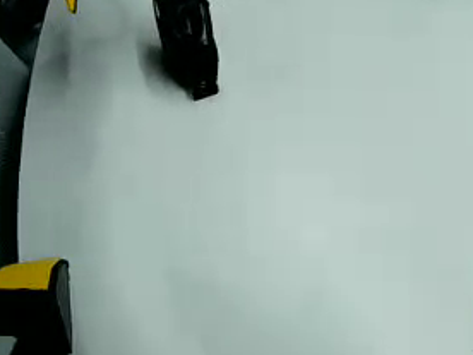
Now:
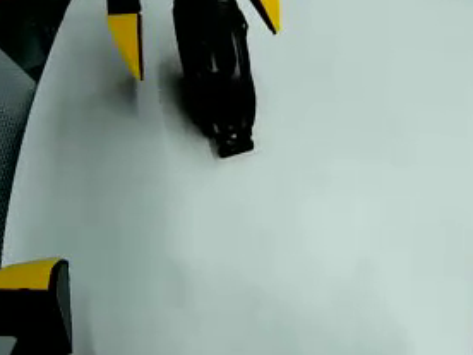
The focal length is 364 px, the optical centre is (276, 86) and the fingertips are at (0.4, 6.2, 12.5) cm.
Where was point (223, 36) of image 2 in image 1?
[195, 8]
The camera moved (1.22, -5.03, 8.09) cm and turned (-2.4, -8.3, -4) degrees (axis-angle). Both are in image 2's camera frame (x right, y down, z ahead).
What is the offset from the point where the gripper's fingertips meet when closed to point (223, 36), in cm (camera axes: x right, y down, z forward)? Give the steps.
In image 1: (195, 8)
Lens distortion: small
With the camera's turn undone = (195, 8) rotated by (2.4, 8.3, 4) degrees = (254, -10)
Shift in y = -10 - 36 = -46 px
Pixels from centre = -10 - 86 = -96 px
Depth = (focal length · move down - pixels from centre · move ahead) / shift = (364 · (-5.03) - (-96) · 8.09) / (-46) = (-1830.92 - (-776.64)) / (-46) = -1054.28 / (-46) = 22.9 cm
Right of the camera = (x - centre x) · depth / focal length = (223 - 276) · 22.9 / 364 = -3.3 cm
Down from the camera = (y - centre y) · depth / focal length = (36 - 86) · 22.9 / 364 = -3.1 cm
Offset = (right, down, depth) - fingertips = (-3.3, -3.1, 22.9) - (0.4, 6.2, 12.5) = (-3.7, -9.3, 10.4) cm
If I closed now, would that point be between the fingertips? no
